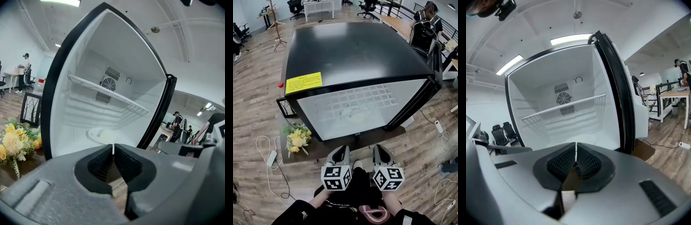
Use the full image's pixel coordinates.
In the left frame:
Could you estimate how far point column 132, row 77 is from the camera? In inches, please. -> 16 in
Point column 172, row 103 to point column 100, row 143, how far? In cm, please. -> 428 cm
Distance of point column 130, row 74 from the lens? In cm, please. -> 37 cm
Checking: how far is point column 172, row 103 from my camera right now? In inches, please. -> 112 in
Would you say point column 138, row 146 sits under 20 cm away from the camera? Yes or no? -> no
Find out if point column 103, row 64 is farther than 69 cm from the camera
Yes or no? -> no
